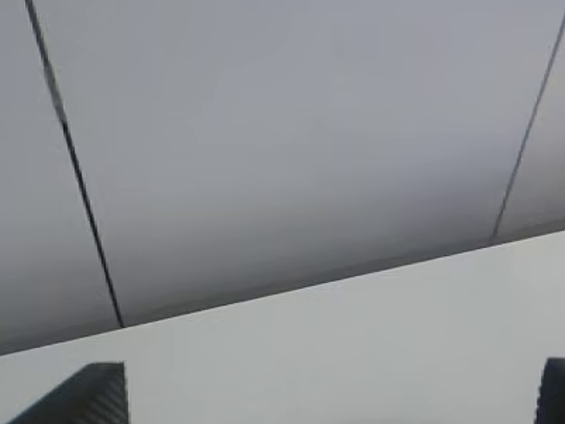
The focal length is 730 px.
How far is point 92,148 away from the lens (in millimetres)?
547

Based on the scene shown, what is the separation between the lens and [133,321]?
71.1cm

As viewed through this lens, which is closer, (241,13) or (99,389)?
(99,389)

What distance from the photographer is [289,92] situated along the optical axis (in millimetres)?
564

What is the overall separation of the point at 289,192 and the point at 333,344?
0.153 m

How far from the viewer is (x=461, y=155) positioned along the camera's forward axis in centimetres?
68.5

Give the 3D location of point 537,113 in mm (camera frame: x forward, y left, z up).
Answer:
(667, -238, 92)

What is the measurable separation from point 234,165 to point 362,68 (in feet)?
0.430

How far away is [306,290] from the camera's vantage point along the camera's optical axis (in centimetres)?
59.8

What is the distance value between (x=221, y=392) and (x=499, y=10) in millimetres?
363

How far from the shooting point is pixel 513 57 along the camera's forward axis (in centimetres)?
61.0

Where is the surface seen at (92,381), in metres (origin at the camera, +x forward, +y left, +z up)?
(0.111, 0.028, -0.025)

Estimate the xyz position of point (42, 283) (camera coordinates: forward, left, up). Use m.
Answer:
(0.635, 0.203, -0.062)

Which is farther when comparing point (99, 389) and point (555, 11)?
point (555, 11)

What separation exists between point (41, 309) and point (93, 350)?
12.7 cm

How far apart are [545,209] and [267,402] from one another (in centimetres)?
43.0

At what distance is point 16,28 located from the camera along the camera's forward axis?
462 mm

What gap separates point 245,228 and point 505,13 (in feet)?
0.945

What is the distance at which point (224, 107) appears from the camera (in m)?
0.557

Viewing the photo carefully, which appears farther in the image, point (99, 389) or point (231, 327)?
point (231, 327)

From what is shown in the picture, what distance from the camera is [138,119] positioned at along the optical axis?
0.541 metres
